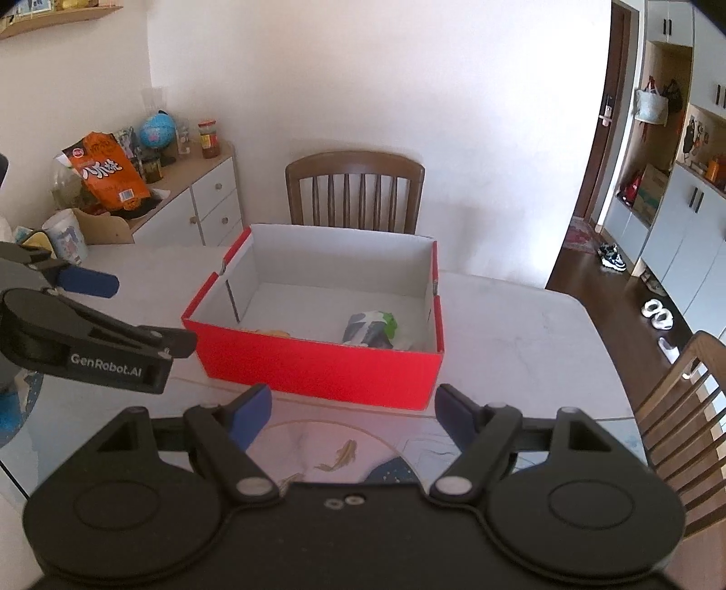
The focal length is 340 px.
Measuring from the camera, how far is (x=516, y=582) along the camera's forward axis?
3.3cm

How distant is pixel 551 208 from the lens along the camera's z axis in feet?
3.549

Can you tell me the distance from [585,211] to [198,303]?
3278 mm

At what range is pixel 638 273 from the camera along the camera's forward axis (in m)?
1.933

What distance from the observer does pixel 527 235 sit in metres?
1.178

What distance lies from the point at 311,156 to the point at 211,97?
18.58 inches

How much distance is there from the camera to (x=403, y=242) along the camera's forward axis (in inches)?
18.44

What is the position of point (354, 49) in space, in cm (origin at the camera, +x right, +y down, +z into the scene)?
(-0.6, -82.0, 82.6)

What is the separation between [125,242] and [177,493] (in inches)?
33.23

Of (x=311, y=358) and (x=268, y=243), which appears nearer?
(x=311, y=358)

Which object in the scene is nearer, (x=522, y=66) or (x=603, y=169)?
(x=522, y=66)

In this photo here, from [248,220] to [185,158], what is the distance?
374 mm

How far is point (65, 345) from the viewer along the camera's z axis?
0.293 feet

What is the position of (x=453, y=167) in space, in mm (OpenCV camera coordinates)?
(336, -496, 1058)

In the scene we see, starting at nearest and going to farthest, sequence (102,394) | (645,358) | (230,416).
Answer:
(230,416) < (102,394) < (645,358)

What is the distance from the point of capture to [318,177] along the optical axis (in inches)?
41.93

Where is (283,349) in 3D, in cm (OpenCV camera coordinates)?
(-7.3, 3.7, 33.4)

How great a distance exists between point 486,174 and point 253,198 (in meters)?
0.878

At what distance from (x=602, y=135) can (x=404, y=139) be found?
2.325m

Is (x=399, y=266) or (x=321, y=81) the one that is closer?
(x=399, y=266)

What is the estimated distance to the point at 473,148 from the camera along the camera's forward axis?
0.999m

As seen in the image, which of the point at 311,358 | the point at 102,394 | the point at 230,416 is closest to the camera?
the point at 230,416

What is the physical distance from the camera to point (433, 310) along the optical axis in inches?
14.51
